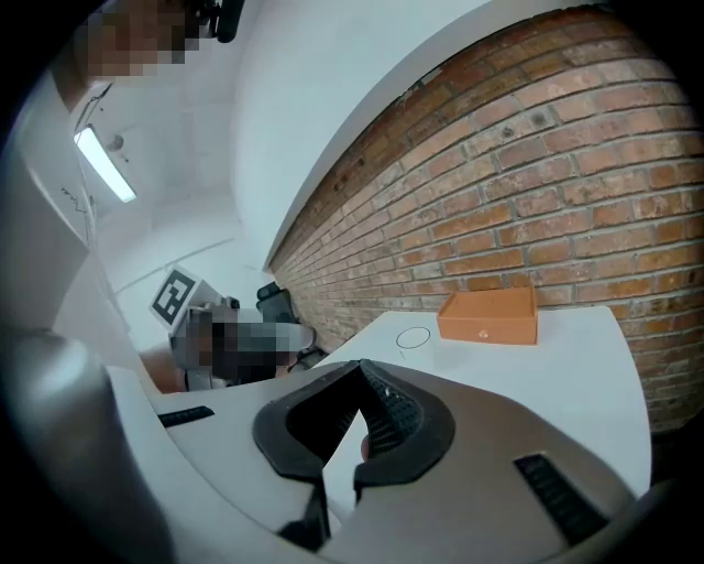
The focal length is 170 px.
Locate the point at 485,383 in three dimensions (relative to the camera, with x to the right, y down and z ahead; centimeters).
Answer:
(23.2, 18.7, 22.9)

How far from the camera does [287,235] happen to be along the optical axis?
52.45 inches

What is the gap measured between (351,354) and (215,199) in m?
3.231

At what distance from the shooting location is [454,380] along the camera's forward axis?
27.2cm

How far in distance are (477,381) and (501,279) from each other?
0.273m

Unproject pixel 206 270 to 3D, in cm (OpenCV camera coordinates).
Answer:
(-228.6, -15.9, 200.9)

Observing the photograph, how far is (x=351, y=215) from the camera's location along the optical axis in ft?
2.253

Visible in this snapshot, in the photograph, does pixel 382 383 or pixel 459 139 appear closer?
pixel 382 383

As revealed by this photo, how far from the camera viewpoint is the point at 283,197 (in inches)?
31.74

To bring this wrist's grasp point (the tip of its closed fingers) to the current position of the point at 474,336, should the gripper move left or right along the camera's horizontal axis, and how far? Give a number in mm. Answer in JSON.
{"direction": "right", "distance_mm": 284}

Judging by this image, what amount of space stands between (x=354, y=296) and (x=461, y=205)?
68.4cm

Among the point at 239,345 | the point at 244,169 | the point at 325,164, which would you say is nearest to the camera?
the point at 239,345

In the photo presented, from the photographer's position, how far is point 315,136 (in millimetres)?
450

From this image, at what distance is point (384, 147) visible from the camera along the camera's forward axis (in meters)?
0.446

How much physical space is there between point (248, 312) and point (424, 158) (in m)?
2.769

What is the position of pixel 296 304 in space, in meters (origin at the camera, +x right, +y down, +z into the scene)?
(-0.775, 0.301, 2.036)

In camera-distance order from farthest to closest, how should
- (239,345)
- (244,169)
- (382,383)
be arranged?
(244,169)
(239,345)
(382,383)

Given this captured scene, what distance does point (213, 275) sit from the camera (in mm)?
2069

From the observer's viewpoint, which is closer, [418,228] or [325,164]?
[418,228]

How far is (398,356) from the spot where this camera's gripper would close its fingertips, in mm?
373

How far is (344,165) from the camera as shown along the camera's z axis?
23.36 inches

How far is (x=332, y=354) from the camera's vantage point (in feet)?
1.861

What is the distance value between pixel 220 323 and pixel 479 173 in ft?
1.789

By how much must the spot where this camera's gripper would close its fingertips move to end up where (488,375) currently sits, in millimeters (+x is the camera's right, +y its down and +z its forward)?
(255, 125, 134)

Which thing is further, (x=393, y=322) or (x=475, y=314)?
(x=393, y=322)

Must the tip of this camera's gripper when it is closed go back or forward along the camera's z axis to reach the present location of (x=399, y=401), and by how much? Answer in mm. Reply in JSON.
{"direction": "back", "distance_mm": 37}

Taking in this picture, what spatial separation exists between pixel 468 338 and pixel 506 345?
0.303 ft
